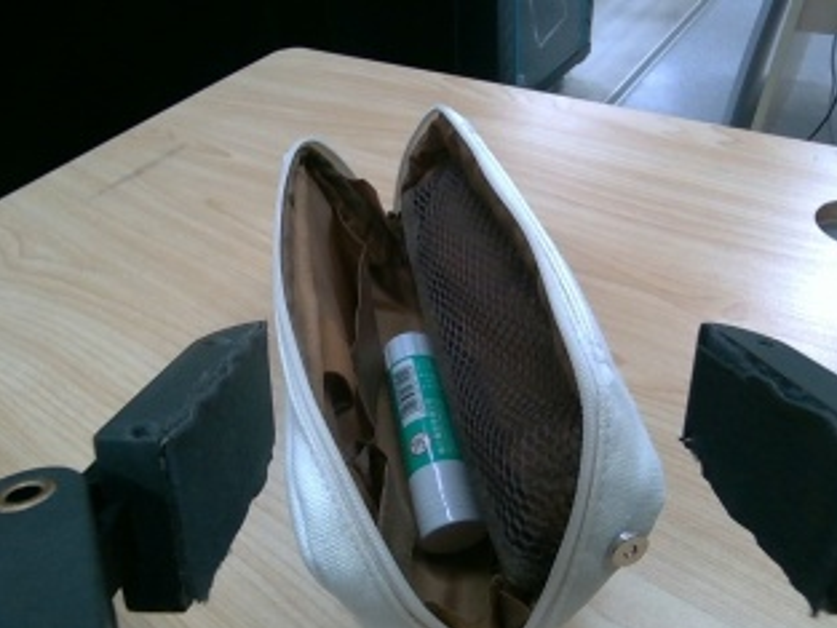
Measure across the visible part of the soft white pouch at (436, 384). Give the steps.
True size ≈ 8.4 cm
Edges: (287, 422), (606, 343)
Apparent size = √((606 - 287)² + (422 - 343)²) = 329 px
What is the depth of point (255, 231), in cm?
38.7
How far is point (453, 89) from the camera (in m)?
0.513
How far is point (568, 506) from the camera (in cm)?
14.9
